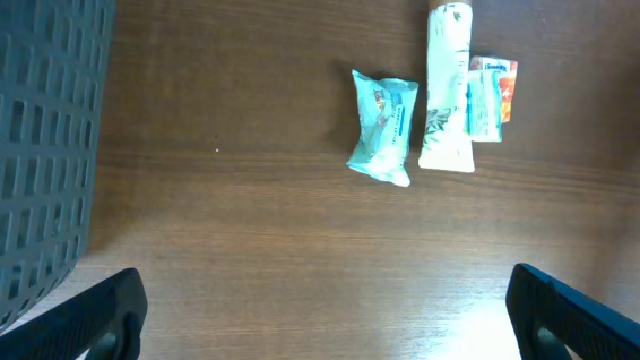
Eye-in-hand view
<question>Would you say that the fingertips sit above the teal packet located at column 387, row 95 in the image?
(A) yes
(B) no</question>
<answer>B</answer>
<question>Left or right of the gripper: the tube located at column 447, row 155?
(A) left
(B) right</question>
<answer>B</answer>
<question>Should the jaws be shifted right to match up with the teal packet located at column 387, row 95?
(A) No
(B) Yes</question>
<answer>B</answer>
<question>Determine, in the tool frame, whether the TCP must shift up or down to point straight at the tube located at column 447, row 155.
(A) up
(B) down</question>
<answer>B</answer>
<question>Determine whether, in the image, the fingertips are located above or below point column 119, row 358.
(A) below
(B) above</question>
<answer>B</answer>
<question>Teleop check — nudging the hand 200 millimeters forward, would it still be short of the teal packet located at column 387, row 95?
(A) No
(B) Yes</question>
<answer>B</answer>
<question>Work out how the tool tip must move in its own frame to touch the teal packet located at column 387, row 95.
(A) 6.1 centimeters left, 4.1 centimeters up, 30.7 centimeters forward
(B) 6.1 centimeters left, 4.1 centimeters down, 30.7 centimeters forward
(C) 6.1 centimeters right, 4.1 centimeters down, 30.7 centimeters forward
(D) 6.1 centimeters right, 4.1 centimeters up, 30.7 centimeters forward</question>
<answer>C</answer>
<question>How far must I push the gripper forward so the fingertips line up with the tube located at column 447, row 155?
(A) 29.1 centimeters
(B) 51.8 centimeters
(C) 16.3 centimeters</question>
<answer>A</answer>
